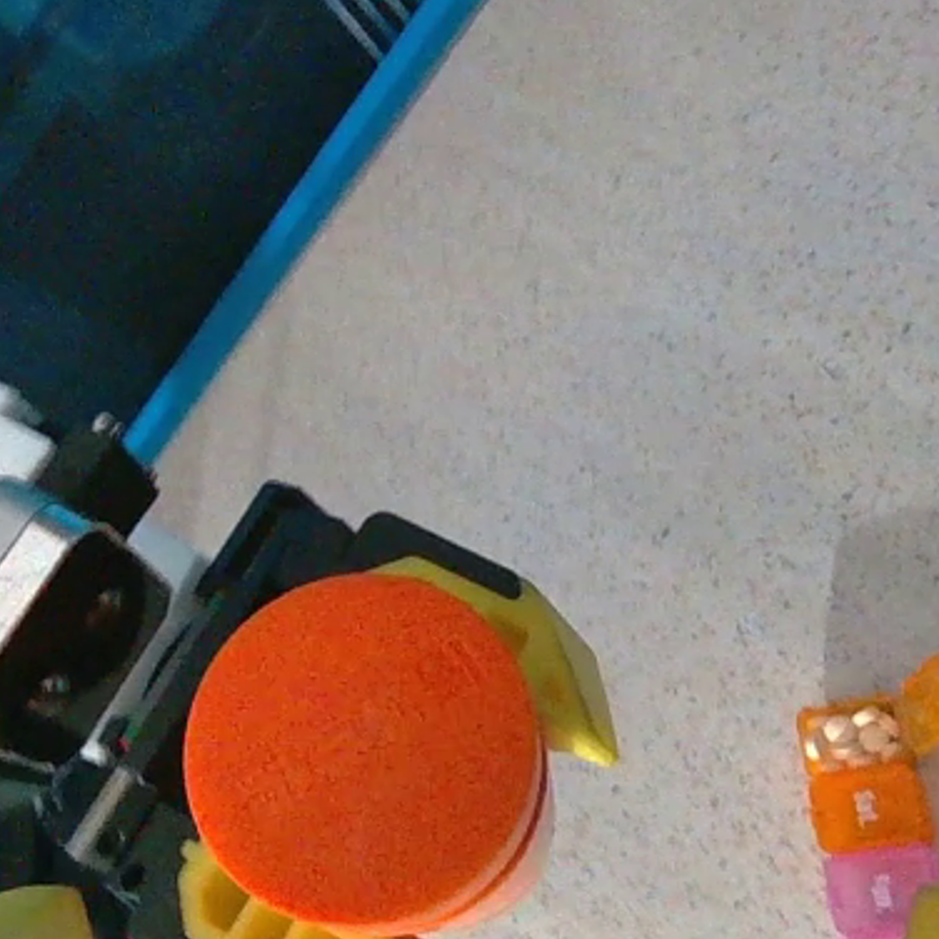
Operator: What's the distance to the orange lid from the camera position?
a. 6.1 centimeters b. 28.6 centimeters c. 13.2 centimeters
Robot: c
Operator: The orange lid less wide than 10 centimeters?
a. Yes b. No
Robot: a
